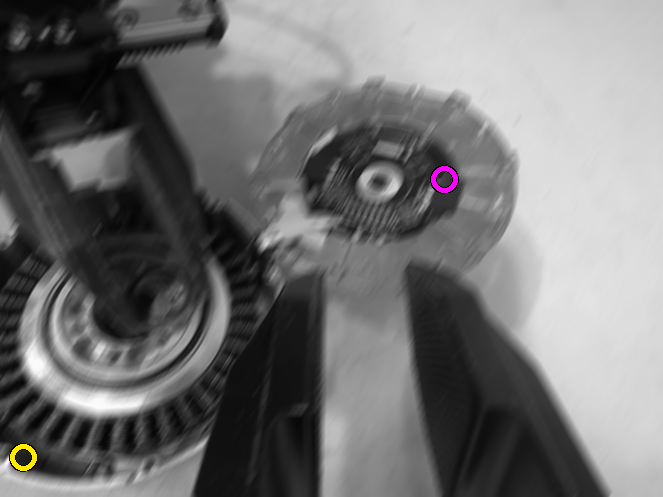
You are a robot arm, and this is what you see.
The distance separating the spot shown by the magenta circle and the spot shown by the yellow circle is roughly 14.8 cm.
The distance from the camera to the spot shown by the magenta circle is 14.4 cm.
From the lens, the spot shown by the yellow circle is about 10.4 cm away.
